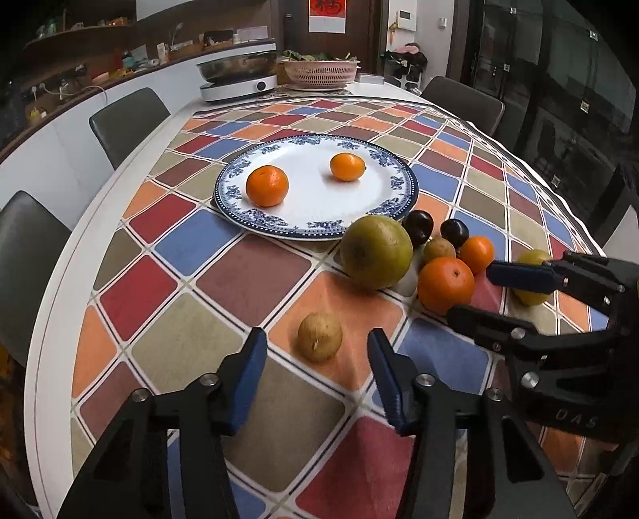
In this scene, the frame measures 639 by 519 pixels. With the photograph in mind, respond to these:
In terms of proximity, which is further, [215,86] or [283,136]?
[215,86]

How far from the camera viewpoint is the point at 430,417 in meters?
0.057

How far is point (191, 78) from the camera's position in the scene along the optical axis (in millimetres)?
1176

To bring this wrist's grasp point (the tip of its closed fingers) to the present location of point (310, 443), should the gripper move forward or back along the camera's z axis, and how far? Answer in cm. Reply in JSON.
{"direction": "back", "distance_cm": 2.0}

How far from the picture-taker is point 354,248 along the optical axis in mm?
151

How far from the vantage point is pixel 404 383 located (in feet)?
0.249

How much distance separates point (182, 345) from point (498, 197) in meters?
0.397

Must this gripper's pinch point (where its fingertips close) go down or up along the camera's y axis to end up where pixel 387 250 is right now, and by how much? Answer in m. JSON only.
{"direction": "up", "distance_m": 0.048}

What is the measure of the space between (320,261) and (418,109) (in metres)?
0.625

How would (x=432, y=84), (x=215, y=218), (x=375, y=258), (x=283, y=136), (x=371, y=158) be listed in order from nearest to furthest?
(x=375, y=258), (x=215, y=218), (x=371, y=158), (x=283, y=136), (x=432, y=84)

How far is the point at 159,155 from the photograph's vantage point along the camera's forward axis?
342 mm

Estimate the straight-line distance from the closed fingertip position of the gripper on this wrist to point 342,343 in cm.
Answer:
2.6

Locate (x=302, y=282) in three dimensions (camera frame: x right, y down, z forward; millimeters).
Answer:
(-10, 7, 176)

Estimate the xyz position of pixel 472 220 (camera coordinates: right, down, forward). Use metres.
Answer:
(0.169, -0.055, 0.225)

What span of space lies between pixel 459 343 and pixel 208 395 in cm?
15.4

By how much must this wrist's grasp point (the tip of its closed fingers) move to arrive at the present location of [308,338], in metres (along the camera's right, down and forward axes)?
(-0.004, 0.001, -0.001)

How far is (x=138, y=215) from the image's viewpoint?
23.2 cm

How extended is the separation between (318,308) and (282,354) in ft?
0.131

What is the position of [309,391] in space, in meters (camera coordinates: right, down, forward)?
(-0.004, 0.069, 0.129)

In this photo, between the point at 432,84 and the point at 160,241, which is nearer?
the point at 160,241

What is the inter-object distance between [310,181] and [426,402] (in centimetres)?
23.6

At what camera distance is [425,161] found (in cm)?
30.4

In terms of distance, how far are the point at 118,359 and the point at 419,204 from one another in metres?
0.310

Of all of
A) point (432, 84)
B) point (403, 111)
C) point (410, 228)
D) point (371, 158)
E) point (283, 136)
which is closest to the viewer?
point (410, 228)

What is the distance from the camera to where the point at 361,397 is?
0.415 ft

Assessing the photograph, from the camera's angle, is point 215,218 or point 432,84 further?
point 432,84

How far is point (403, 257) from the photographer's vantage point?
147 mm
